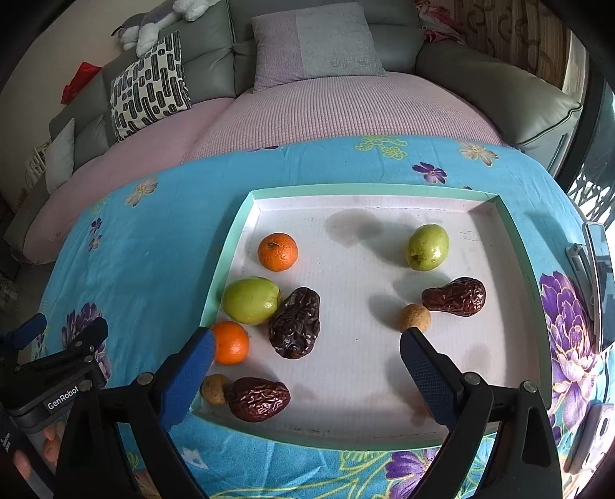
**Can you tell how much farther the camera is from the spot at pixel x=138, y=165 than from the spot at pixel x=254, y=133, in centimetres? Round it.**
6cm

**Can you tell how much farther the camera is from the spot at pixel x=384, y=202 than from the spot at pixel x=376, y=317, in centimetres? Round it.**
6cm

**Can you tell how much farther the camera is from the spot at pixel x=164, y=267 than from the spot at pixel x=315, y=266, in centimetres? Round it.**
3cm

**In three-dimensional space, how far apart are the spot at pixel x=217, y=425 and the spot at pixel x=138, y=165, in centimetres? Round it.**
64cm

